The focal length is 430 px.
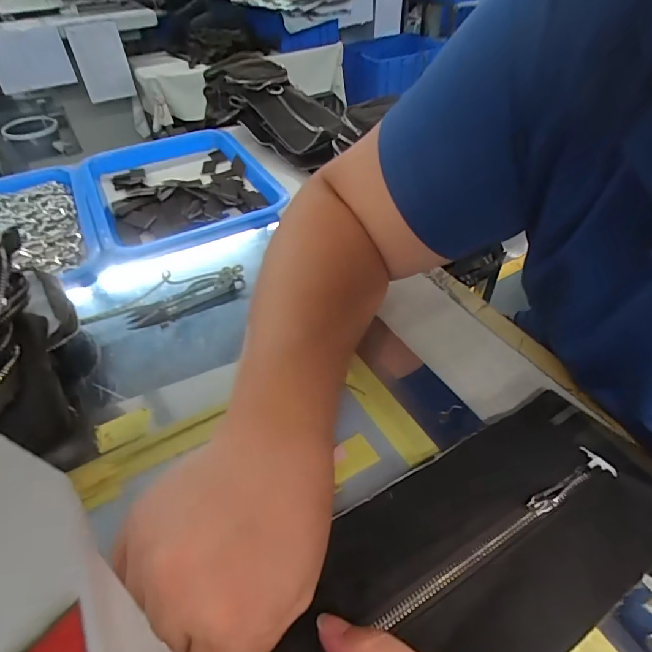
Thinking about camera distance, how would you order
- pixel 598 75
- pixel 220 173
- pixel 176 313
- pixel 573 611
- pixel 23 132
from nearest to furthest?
pixel 598 75 → pixel 573 611 → pixel 176 313 → pixel 220 173 → pixel 23 132

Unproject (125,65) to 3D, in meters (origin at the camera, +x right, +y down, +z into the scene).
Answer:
(-0.897, -1.165, 1.938)

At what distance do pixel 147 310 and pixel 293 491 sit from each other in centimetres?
27.3

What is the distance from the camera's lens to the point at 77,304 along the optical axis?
1.355ft

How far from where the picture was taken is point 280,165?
2.104 ft

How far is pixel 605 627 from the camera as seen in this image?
0.227 m

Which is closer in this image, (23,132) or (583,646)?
(583,646)

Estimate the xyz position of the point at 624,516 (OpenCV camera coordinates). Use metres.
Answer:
(0.182, 0.117, 0.265)

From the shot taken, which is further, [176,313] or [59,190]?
[59,190]

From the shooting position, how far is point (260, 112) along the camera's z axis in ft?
2.230

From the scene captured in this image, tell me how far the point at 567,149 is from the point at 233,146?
20.73 inches

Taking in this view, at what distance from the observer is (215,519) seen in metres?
0.186

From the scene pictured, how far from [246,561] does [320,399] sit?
0.099 metres

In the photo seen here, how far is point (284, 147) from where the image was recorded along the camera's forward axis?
664 mm

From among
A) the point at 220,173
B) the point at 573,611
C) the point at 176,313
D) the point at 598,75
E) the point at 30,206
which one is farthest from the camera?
the point at 220,173

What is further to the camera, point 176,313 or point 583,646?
point 176,313

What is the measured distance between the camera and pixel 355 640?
19.4cm

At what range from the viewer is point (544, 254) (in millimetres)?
277

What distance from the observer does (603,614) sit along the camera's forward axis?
22.9cm

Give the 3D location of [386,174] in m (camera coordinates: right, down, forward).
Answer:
(0.045, -0.110, 0.317)

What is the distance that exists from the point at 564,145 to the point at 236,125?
603 millimetres

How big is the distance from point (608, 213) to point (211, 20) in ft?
8.234

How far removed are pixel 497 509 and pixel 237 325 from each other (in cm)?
25.0
